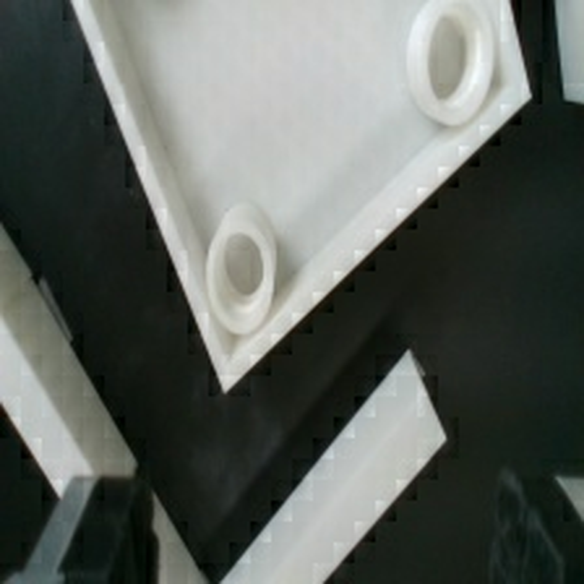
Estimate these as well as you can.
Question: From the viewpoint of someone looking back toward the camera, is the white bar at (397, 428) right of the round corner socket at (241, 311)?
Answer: no

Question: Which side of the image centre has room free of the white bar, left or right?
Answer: left

